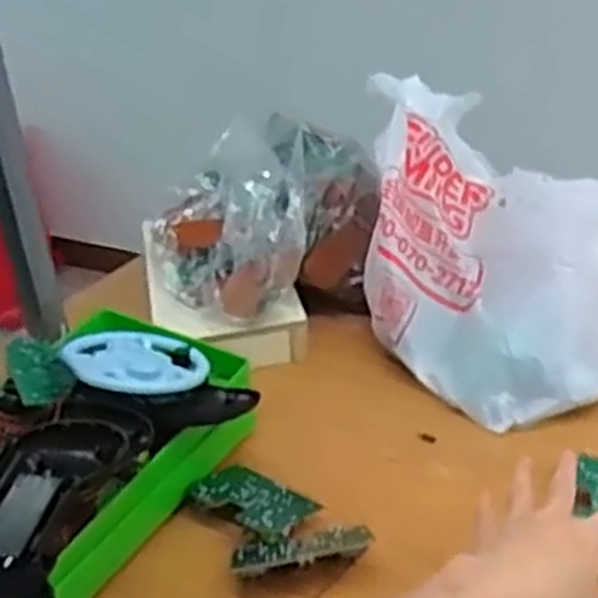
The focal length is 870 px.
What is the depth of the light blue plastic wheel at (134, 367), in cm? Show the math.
Endpoints: (59, 355), (210, 366)
Actual span ~ 11.2 cm
Span in pixels = sqrt((210 - 59)**2 + (366 - 355)**2) = 151 px
Distance = focal length * actual span / span in pixels = 870 * 11.2 / 151 = 64.5 cm
